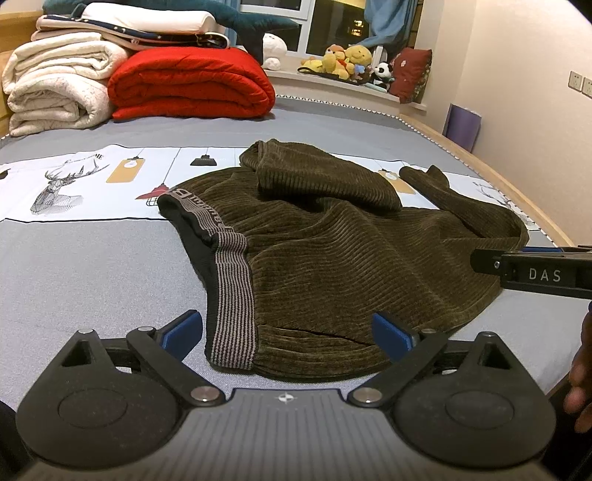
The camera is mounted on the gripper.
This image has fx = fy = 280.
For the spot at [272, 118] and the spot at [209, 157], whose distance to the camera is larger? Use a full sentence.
Between the spot at [272, 118] and the spot at [209, 157], the one lying at greater depth is the spot at [272, 118].
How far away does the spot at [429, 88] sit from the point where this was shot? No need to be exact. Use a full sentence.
Along the camera's viewing axis, the spot at [429, 88] is 1327 millimeters out.
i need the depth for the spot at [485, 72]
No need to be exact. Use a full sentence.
Relative to the camera, the spot at [485, 72] sits at a depth of 1053 millimeters.
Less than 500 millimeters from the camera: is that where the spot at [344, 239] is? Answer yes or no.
yes
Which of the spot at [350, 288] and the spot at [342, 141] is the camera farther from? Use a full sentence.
In this photo, of the spot at [350, 288] and the spot at [342, 141], the more distant one is the spot at [342, 141].
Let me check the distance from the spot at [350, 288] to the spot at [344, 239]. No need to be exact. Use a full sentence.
From the spot at [350, 288] to the spot at [344, 239] it is 82 millimeters.
